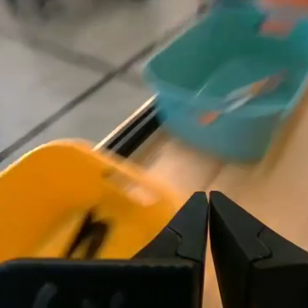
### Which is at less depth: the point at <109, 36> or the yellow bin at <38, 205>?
the yellow bin at <38, 205>

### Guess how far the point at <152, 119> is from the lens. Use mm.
around 319 mm

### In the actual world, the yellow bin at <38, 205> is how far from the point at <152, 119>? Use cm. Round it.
around 15 cm

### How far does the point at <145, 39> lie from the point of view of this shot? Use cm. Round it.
around 247 cm

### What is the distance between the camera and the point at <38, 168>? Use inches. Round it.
around 9 in

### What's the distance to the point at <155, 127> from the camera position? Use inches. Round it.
around 13 in

